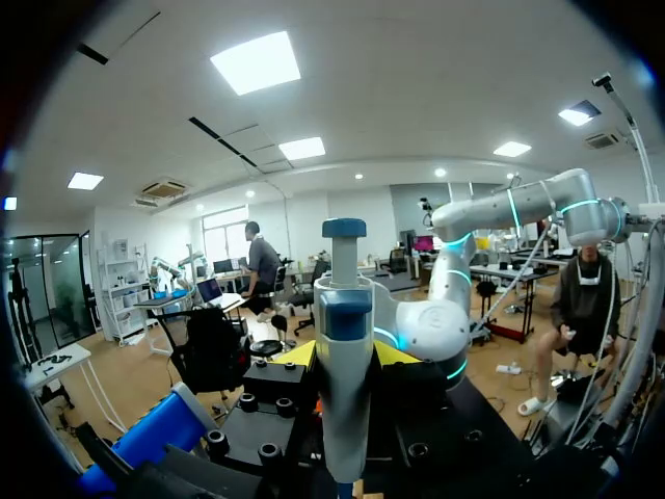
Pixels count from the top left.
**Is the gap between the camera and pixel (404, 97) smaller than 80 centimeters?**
no

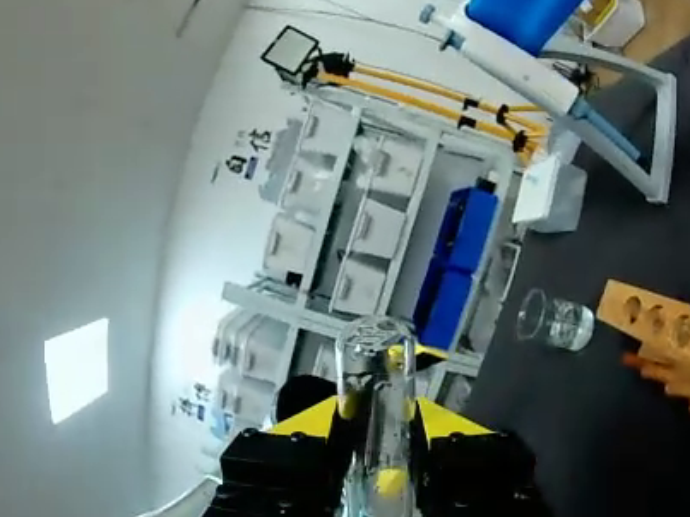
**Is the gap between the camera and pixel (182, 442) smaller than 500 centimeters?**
yes

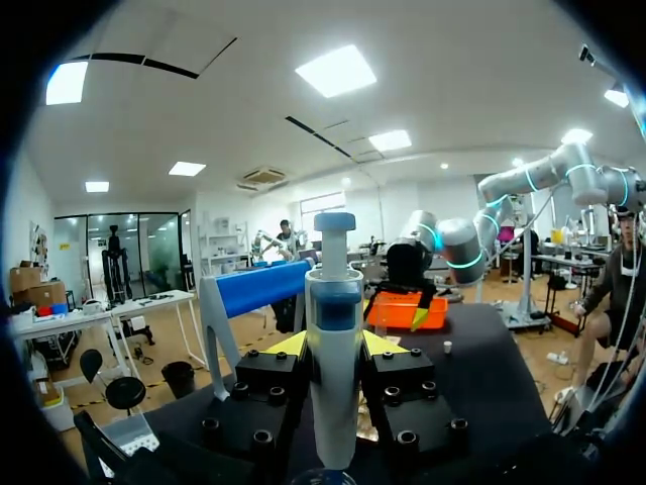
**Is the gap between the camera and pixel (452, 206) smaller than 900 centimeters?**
yes

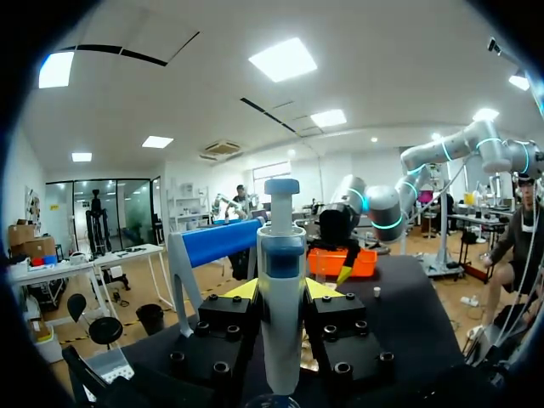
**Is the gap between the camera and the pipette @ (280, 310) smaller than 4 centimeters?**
no

